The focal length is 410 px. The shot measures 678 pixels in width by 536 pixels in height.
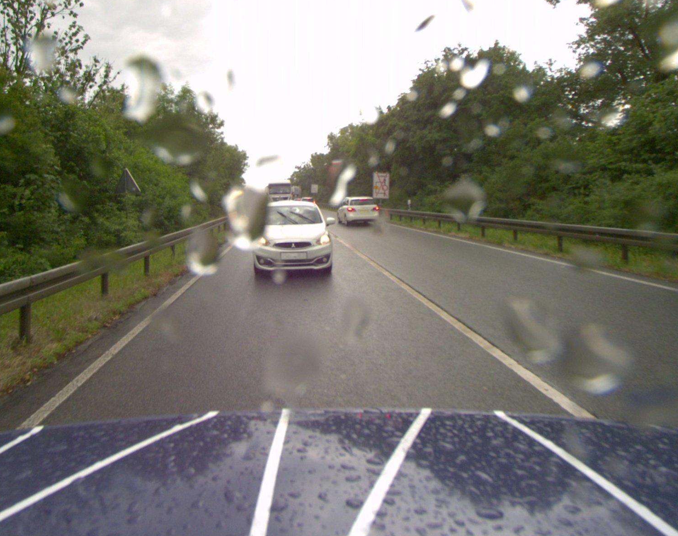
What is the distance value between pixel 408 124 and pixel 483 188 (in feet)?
32.5

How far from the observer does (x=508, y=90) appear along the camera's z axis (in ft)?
74.9

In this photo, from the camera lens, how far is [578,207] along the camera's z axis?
13.0 metres

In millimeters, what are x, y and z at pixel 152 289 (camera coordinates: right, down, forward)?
(-3409, 389, 7284)

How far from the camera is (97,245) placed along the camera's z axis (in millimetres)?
10032

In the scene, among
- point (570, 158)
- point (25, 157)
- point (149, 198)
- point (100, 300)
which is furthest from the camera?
point (570, 158)

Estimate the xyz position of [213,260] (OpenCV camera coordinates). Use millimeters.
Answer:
(-3593, -230, 11434)

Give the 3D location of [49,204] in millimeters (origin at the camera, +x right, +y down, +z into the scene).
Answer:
(-6369, -1334, 8270)

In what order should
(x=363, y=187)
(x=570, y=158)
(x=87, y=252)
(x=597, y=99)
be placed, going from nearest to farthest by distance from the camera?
(x=87, y=252)
(x=570, y=158)
(x=597, y=99)
(x=363, y=187)

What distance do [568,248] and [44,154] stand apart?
13786 millimetres

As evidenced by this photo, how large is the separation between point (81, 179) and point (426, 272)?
935cm

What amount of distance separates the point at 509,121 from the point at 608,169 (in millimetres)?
10703

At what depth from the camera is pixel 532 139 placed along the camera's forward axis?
61.2 feet

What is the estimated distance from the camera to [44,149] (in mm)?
8872

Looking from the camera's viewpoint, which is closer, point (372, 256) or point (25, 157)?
point (25, 157)

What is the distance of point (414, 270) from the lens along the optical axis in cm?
954

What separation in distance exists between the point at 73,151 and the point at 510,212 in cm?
1590

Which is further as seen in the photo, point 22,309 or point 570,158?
point 570,158

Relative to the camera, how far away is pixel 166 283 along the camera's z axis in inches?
314

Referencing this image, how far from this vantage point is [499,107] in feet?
75.0

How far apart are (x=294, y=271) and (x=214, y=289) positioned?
2.16 metres

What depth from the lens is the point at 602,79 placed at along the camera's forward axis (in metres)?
23.6

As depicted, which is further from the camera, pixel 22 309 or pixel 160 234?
pixel 160 234
